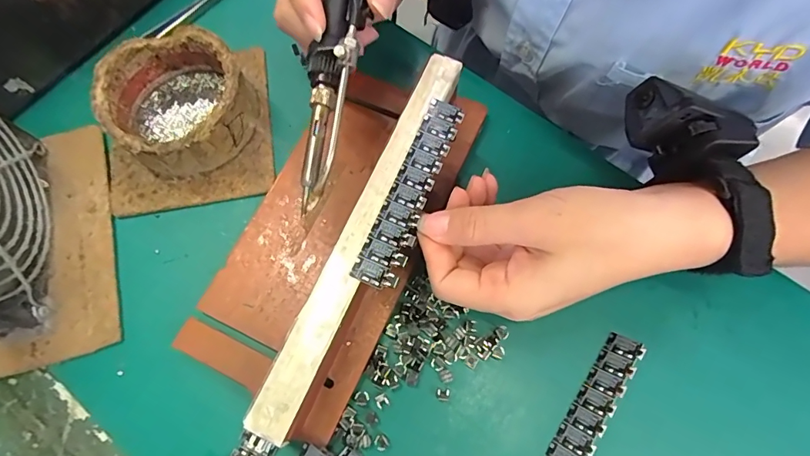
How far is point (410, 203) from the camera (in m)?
0.234
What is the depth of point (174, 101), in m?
0.255
